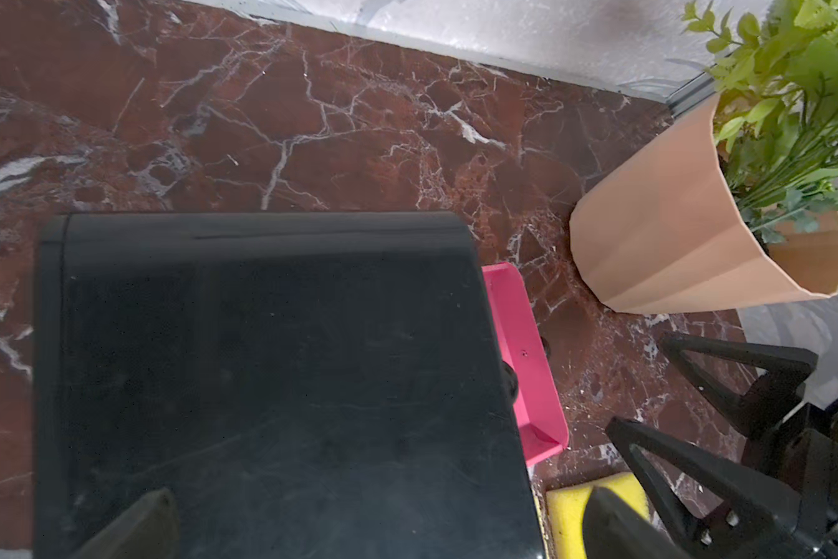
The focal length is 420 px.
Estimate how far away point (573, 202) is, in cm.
55.0
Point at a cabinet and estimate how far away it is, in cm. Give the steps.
Location: (274, 395)
Opposite edges: (34, 431), (517, 431)
Apparent size = 517 - 34 = 483 px
Real size ≈ 18.9 cm
Depth = focal length × real size / apparent size = 420 × 18.9 / 483 = 16.4 cm
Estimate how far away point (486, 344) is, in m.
0.21
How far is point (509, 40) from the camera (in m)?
0.57
